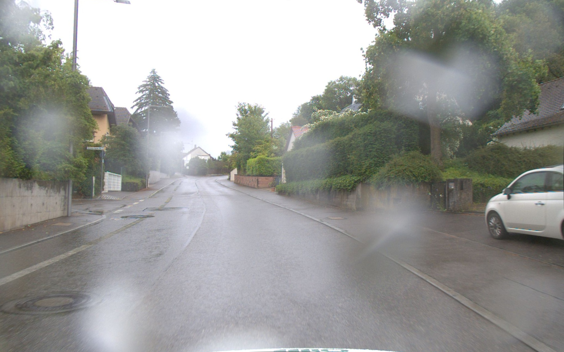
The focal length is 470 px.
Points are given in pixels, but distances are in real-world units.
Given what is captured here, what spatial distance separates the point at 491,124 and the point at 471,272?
38.1 metres

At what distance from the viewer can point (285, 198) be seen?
30.5 meters

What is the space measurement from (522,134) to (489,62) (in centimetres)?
1495

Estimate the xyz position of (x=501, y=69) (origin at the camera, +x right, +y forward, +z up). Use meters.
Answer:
(8.81, 19.45, 4.03)

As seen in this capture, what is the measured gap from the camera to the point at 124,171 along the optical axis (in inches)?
1671

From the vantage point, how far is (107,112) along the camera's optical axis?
195ft

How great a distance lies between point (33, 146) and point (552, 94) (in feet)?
98.6

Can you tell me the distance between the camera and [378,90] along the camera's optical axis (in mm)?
23333

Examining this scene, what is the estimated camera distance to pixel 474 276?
673 cm

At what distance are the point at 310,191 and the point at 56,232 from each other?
57.8ft

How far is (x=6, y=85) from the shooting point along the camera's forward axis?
10664mm

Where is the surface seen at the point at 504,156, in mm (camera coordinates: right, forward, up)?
(9212, 20055, 657)

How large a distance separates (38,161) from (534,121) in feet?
91.3

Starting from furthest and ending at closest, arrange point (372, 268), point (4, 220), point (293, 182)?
point (293, 182) → point (4, 220) → point (372, 268)

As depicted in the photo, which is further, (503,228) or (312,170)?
(312,170)

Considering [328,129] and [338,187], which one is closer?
[338,187]

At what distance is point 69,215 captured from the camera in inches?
697

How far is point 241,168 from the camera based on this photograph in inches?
2948

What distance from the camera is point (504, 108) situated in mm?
22403

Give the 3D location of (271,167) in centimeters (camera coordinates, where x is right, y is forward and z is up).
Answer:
(-163, 5239, 61)

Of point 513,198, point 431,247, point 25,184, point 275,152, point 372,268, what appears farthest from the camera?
point 275,152

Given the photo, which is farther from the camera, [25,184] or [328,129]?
[328,129]

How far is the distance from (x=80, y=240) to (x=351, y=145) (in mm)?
13960
